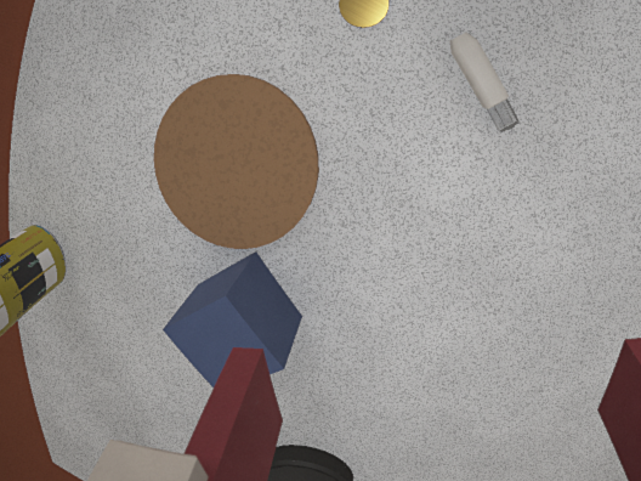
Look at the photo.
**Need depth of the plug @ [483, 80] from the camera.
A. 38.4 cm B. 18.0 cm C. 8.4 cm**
B

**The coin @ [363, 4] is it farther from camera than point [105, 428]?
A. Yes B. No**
B

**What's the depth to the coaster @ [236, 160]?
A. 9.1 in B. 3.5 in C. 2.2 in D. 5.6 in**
A

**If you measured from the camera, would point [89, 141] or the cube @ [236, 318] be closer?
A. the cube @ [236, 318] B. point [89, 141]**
A

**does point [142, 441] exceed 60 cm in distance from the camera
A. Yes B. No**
B

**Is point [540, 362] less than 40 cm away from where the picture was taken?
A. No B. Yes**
B

